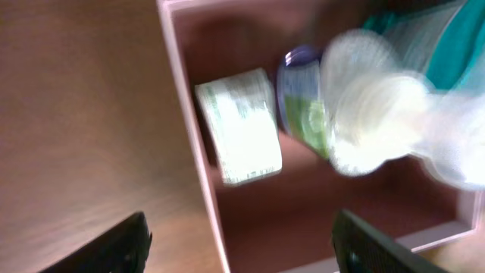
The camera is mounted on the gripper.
Still short of the container at column 231, row 36 after the jaws advance 0.1 m straight ahead? Return a boolean.
Answer:
True
How far do I need to slide sideways to line up with the container at column 231, row 36? Use m.
Answer:
0.010 m left
